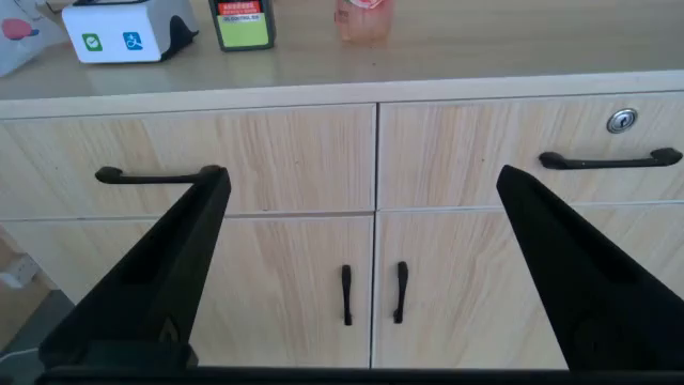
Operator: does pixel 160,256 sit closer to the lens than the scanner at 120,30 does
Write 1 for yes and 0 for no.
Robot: 1
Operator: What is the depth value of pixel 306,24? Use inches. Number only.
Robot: 18.8
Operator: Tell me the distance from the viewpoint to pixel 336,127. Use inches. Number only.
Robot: 13.3
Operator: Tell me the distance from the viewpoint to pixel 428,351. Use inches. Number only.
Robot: 25.4
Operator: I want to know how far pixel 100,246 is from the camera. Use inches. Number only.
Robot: 17.7
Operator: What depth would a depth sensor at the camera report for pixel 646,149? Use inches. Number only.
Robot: 14.9
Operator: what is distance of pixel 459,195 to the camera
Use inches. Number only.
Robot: 16.3
